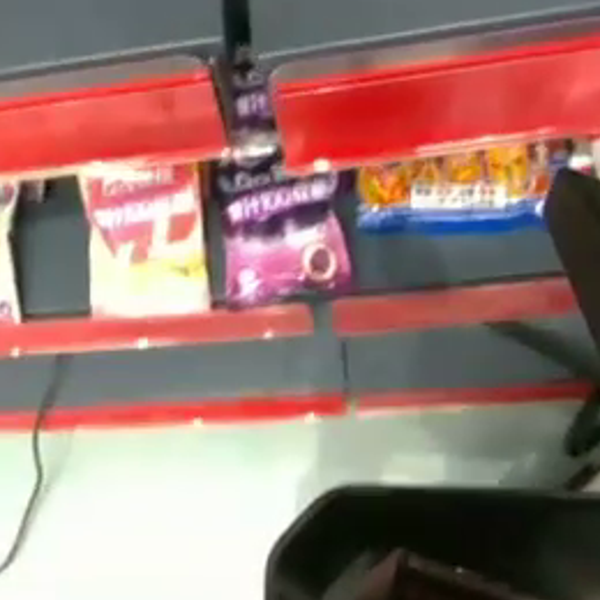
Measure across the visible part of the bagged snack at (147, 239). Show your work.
Real span ≈ 10.4 cm
Endpoints: (90, 244), (201, 235)
Span in the image = √((201 - 90)² + (244 - 235)²) = 111 px
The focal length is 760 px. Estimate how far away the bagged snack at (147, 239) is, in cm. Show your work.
Distance from the camera = focal length · real span / span in the image = 760 · 10.4 / 111 = 71.2 cm
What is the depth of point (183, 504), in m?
1.07
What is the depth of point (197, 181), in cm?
67.4
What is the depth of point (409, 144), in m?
0.28
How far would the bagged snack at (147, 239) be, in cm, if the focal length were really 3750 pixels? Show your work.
Distance from the camera = focal length · real span / span in the image = 3750 · 10.4 / 111 = 351.4 cm
